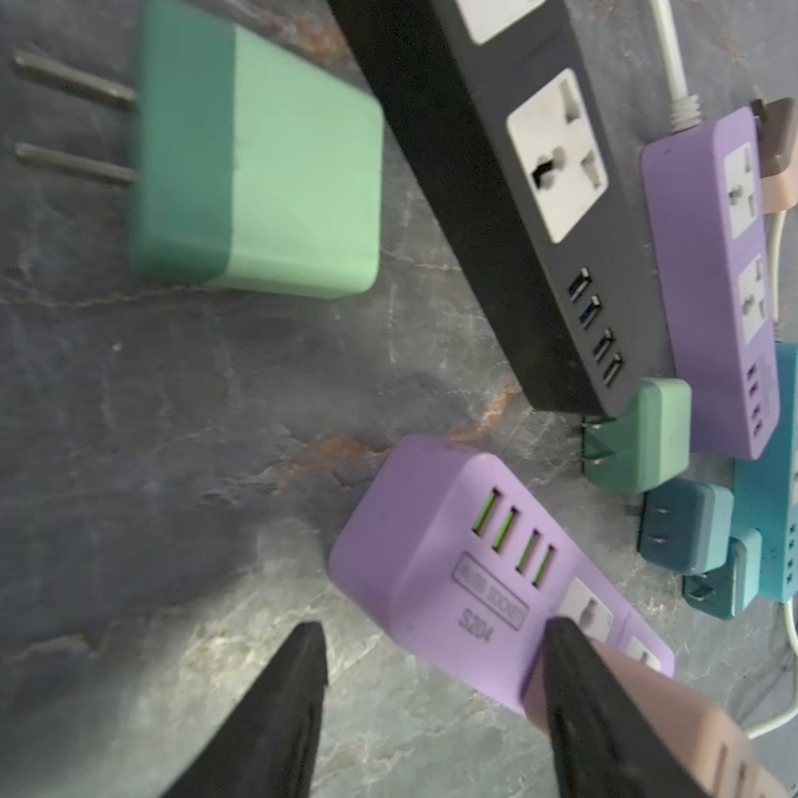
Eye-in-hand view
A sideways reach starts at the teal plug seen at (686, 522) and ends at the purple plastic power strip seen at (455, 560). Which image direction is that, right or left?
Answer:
Left.
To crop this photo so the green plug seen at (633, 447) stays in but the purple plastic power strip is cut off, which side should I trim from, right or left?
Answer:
Left.
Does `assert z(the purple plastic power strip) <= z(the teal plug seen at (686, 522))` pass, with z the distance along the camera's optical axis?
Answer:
Yes.
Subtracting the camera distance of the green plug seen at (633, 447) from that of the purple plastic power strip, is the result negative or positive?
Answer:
Negative.
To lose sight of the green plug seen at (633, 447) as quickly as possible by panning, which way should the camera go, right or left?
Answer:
Left.
